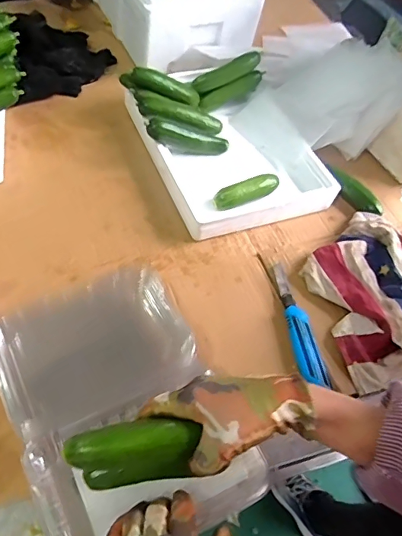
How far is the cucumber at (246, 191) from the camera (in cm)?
72.8
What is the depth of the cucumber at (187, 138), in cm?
76.8
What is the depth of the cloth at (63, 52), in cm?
89.4
